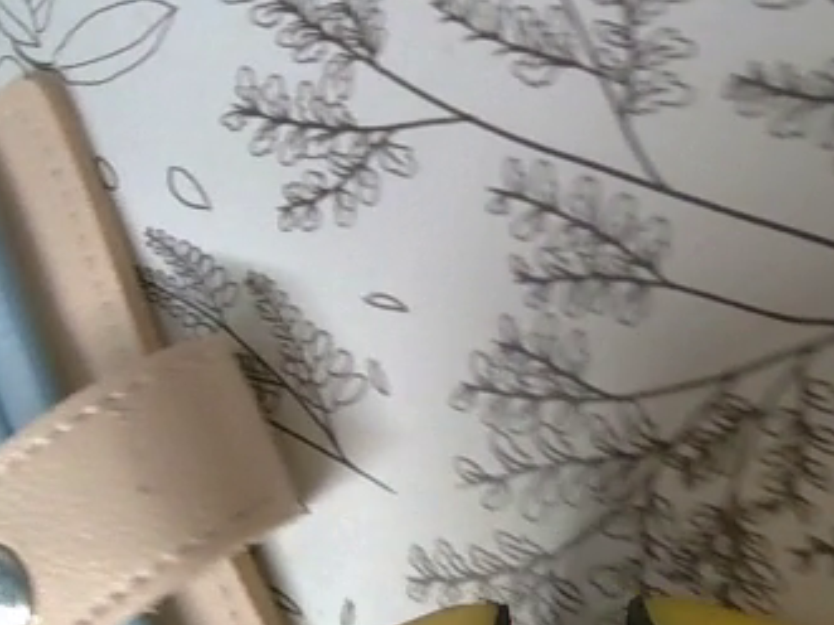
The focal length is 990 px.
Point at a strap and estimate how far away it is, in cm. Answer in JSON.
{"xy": [147, 480], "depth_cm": 9.4}
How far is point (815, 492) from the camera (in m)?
0.09
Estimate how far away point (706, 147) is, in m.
0.09
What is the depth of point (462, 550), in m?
0.10
